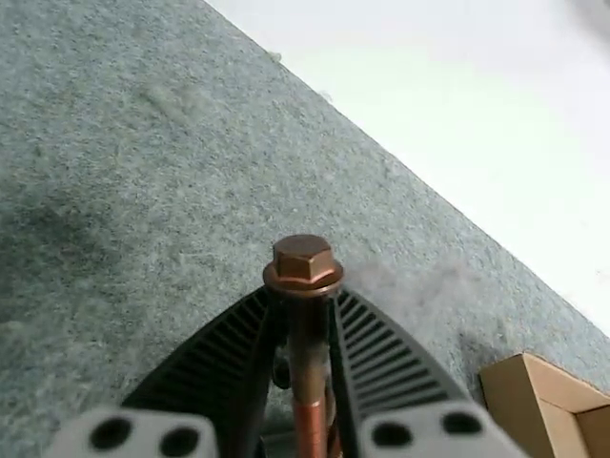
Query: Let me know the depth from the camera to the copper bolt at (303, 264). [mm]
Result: 111
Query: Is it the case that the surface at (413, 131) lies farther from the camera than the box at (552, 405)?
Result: Yes
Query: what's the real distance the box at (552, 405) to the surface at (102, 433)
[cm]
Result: 42.1
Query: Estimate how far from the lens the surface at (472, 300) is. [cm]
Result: 40.6
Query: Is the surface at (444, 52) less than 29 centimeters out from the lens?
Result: No
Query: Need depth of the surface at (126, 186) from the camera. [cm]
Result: 22.6
